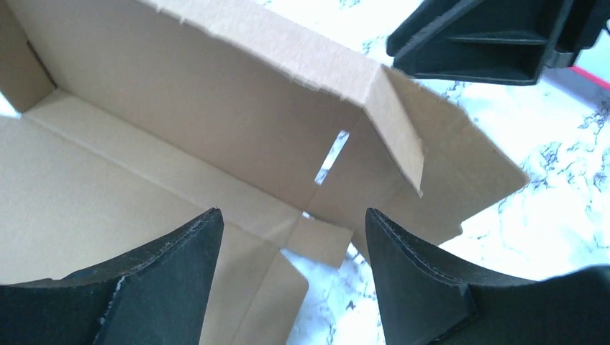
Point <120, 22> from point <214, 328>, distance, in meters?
0.164 meters
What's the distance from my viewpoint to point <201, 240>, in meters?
0.116 meters
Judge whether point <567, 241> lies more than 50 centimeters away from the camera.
No
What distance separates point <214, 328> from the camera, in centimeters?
17.7 centimeters
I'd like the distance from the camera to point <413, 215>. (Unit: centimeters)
14.8 centimeters
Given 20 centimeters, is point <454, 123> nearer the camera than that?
Yes
